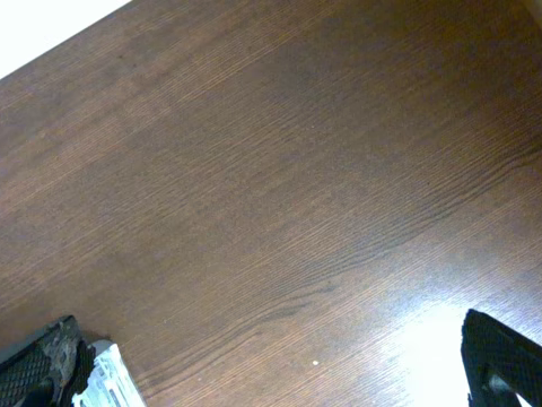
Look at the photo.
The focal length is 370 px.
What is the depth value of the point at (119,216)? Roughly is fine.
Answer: 42 cm, roughly.
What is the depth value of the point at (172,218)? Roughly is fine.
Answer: 42 cm, roughly.
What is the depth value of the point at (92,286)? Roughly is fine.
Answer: 42 cm, roughly.
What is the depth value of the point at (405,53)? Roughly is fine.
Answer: 44 cm, roughly.
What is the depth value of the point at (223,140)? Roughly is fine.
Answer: 43 cm, roughly.
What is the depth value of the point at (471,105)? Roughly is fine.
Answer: 44 cm, roughly.
